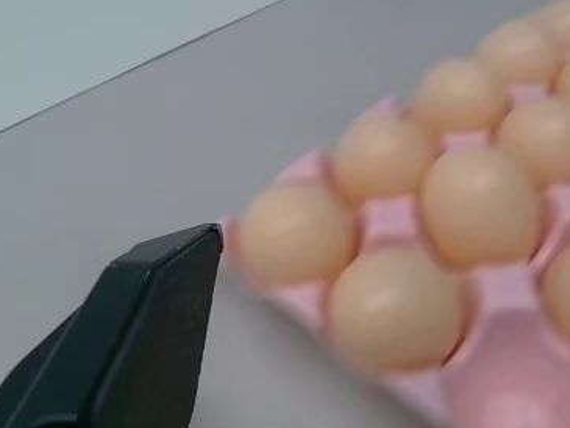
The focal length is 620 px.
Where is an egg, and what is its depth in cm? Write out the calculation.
Pixel: (394, 306)
Endpoints: (327, 310), (463, 310)
Apparent size = 463 - 327 = 136 px
Actual size ≈ 3.9 cm
Depth = focal length * actual size / apparent size = 620 * 3.9 / 136 = 17.8 cm
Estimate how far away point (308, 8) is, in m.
0.371
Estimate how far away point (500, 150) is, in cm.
20.6
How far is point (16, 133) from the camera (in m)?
0.274
